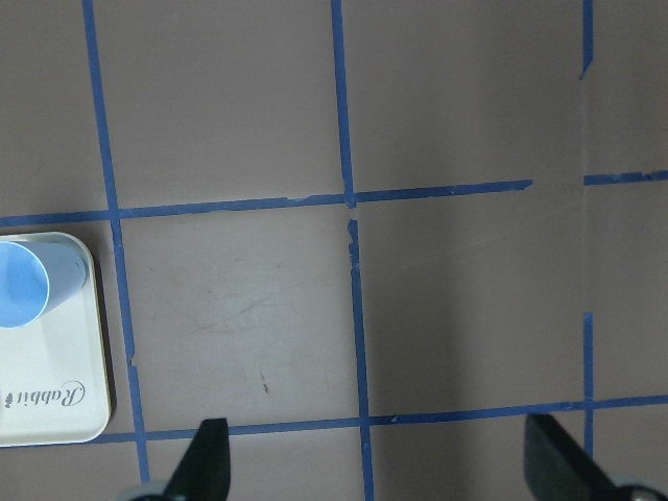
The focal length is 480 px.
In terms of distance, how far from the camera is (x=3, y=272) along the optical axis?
0.452 metres

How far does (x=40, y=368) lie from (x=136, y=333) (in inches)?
4.29

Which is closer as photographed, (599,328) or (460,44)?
(460,44)

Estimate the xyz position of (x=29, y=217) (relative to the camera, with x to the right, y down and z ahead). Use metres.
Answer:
(-0.312, -0.035, 0.491)

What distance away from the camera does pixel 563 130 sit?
1.592 feet

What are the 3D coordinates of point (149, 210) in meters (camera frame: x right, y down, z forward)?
(-0.190, -0.043, 0.491)

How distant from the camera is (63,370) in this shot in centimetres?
50.8

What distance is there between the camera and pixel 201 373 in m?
0.513

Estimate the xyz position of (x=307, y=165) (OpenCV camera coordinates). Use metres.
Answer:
(-0.030, -0.088, 0.487)

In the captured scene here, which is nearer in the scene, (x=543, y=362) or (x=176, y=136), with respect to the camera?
(x=176, y=136)

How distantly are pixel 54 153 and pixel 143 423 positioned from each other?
294mm

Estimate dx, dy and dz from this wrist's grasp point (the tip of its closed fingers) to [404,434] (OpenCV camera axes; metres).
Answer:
(0.061, 0.140, 0.363)

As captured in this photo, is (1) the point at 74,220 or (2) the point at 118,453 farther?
(2) the point at 118,453

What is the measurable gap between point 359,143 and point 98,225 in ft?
0.911

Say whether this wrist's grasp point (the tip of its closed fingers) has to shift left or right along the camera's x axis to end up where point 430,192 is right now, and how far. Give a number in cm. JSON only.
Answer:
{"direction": "right", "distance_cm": 8.3}

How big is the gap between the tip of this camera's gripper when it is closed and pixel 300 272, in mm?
346

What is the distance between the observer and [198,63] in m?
0.474

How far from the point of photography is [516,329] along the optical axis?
510 mm

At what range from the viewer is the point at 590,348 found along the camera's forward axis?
514mm

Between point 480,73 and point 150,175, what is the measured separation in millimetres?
344

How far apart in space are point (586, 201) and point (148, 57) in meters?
0.460

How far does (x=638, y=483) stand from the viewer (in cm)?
53.3

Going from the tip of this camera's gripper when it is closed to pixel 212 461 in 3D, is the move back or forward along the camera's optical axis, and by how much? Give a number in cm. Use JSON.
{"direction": "back", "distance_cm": 3.4}

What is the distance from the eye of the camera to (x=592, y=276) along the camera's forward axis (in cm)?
50.4
